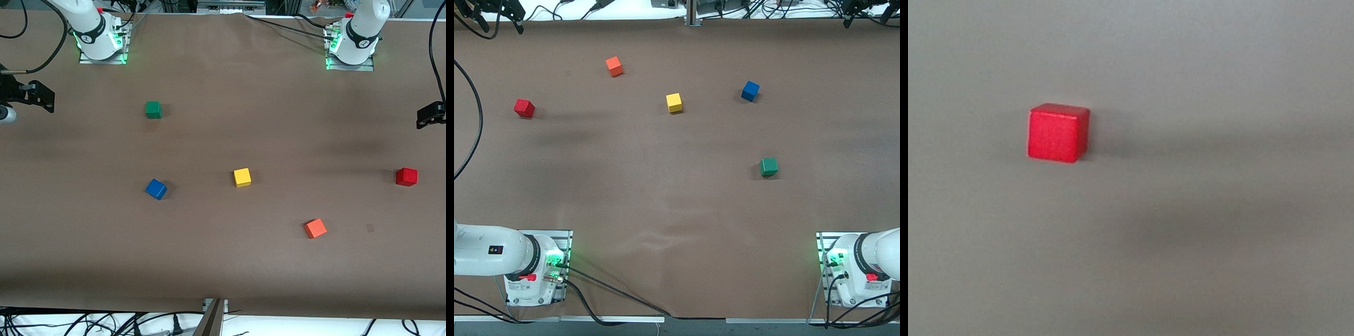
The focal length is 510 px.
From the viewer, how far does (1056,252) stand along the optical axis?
608 millimetres

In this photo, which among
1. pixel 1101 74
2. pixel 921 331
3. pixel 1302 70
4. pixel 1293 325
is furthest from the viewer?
pixel 921 331

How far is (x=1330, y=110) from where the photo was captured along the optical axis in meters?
0.517

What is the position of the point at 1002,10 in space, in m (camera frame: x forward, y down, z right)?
(0.543, -0.162, -0.130)

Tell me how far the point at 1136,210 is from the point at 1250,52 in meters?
0.212

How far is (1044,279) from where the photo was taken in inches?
24.37

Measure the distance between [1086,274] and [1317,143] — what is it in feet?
0.992

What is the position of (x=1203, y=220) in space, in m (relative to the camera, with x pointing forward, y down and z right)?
(0.570, 0.058, 0.083)

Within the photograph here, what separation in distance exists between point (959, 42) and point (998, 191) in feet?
0.542

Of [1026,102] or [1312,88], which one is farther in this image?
[1026,102]

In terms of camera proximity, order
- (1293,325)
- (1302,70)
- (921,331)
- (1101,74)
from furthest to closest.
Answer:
(921,331), (1293,325), (1101,74), (1302,70)

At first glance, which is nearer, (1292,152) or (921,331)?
(1292,152)

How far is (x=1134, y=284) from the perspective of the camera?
0.604m

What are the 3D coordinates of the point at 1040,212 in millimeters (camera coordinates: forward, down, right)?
(597, 50, -100)

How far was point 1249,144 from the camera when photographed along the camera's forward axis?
540 mm

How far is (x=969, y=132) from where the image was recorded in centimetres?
58.5

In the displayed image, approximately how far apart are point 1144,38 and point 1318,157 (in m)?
0.223

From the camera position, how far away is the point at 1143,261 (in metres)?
0.595

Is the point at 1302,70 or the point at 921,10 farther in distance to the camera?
the point at 921,10

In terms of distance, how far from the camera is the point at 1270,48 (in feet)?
1.676

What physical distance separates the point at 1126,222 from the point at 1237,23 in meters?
0.249

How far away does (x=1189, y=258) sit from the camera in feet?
1.920

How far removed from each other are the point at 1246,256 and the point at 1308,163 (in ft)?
0.418
